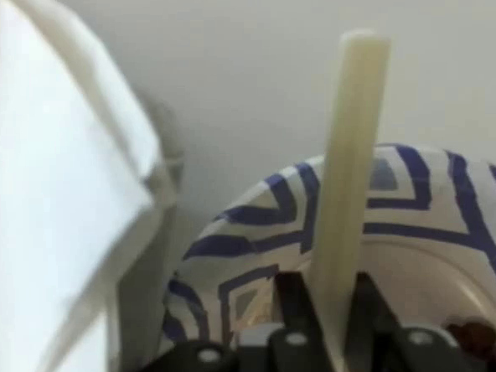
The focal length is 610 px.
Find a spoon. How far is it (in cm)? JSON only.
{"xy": [350, 155], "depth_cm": 14.3}
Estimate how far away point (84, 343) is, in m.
0.106
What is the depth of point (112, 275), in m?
0.103
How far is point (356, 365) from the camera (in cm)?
15.2
